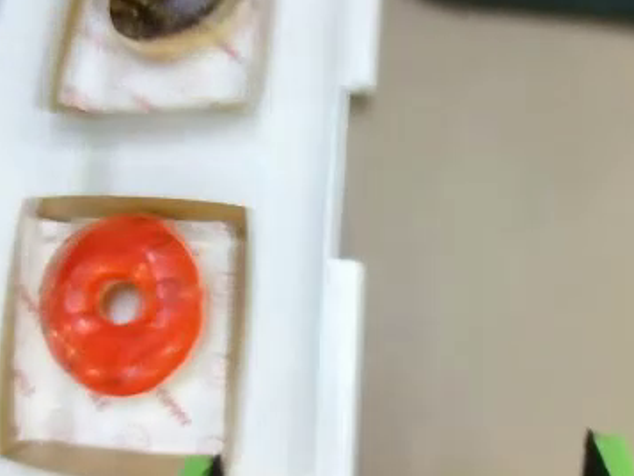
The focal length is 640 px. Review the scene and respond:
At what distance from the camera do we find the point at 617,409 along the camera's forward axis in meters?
0.33

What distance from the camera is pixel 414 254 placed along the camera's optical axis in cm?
35.4

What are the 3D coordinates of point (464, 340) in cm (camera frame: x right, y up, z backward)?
(8.0, -5.6, -34.2)

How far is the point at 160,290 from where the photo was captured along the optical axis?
12.36 inches

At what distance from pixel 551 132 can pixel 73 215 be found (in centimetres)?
28.3

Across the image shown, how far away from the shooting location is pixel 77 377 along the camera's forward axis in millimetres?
310

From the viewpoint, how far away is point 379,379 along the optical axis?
33.9 centimetres

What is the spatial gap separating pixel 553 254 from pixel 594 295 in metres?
0.03

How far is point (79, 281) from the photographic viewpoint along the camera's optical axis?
1.028 ft

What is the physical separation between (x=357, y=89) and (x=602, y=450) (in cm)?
27.3

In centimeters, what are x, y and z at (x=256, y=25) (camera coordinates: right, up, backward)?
(-3.8, 13.1, -38.2)

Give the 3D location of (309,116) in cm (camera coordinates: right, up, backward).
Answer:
(-0.5, 7.1, -37.1)

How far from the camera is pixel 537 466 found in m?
0.32

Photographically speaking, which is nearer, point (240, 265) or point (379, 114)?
point (240, 265)

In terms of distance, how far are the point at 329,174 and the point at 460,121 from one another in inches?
3.51

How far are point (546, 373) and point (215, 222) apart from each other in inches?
7.84

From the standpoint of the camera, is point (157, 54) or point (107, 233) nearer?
point (107, 233)

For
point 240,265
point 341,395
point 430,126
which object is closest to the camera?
point 341,395

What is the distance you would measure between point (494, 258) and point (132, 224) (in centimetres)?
19.8

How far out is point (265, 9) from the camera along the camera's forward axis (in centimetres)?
38.4

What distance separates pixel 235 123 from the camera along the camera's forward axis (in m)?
0.37

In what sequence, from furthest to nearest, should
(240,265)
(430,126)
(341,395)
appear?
(430,126) > (240,265) > (341,395)
